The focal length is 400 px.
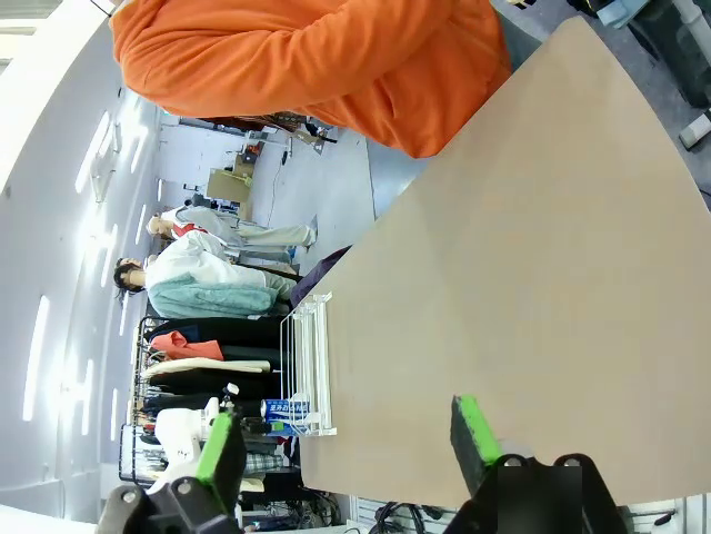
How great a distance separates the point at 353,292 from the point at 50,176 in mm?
3468

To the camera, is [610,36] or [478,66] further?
[610,36]

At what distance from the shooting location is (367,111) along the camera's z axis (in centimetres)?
62.0

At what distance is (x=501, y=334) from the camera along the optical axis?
531 mm

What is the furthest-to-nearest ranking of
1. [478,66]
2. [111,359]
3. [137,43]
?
1. [111,359]
2. [478,66]
3. [137,43]

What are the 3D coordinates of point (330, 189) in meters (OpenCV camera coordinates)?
(-0.208, -0.688, 3.202)

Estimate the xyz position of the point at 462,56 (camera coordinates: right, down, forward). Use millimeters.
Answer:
(174, -357, 576)

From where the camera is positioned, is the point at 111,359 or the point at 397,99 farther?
the point at 111,359

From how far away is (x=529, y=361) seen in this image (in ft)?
1.57

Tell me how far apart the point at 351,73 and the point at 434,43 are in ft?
0.60

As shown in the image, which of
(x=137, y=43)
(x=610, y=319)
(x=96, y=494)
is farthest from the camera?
(x=96, y=494)

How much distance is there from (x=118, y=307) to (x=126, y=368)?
0.83m

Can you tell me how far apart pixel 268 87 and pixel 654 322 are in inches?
20.94

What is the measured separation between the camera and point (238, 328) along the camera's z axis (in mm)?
1995

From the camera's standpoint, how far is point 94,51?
3.15m

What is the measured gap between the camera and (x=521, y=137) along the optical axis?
52.6 centimetres

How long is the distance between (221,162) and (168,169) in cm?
83.8

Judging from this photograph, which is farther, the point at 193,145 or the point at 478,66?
the point at 193,145

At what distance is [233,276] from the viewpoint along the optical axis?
2012mm

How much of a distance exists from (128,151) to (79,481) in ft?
13.02

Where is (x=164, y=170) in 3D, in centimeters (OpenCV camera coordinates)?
(-284.5, -154.7, 538.9)

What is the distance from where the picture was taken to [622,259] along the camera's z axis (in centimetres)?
36.7

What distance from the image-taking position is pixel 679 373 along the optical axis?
0.29m
